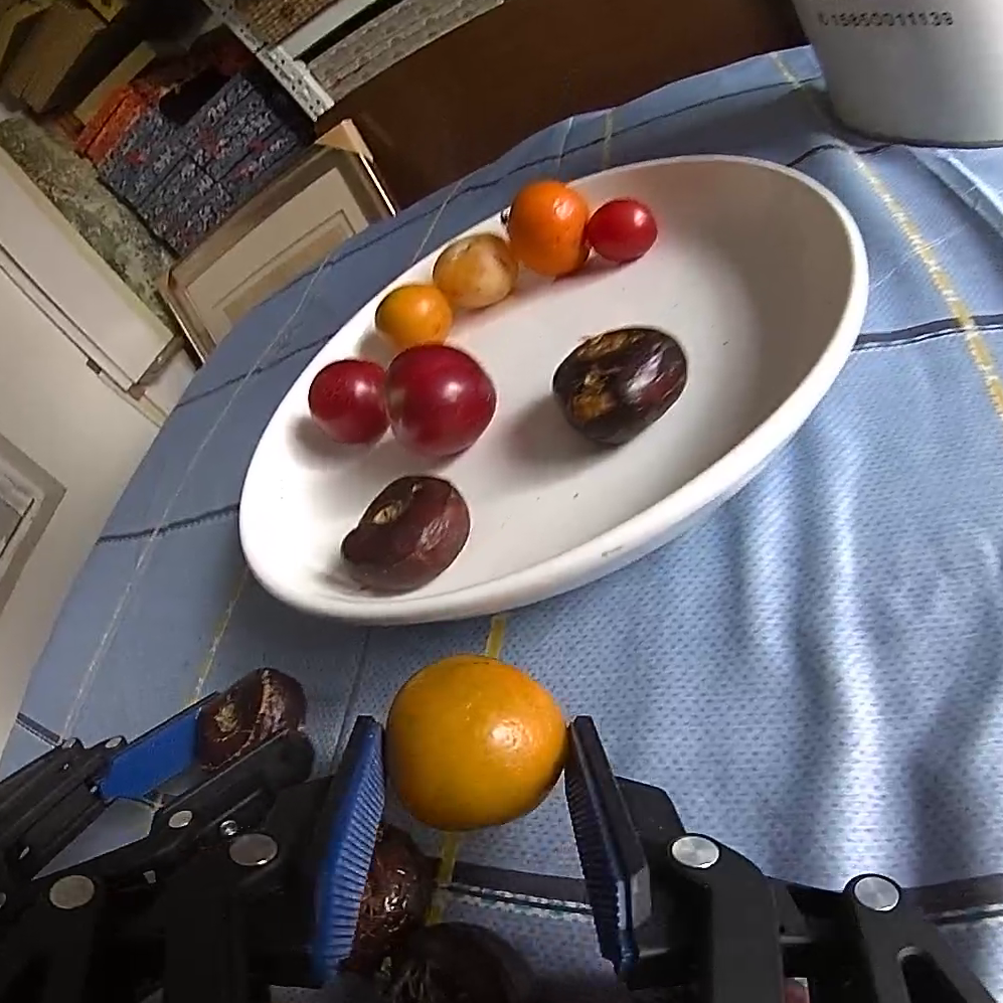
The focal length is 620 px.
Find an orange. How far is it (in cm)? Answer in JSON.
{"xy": [475, 738], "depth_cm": 11.0}
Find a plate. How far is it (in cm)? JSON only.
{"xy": [755, 271], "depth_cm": 19.2}
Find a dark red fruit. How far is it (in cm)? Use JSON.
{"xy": [347, 393], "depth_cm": 24.6}
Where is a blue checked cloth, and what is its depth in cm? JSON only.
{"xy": [973, 648], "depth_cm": 10.2}
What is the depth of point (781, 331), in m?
0.17
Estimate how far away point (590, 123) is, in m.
0.42
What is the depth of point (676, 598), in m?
0.15
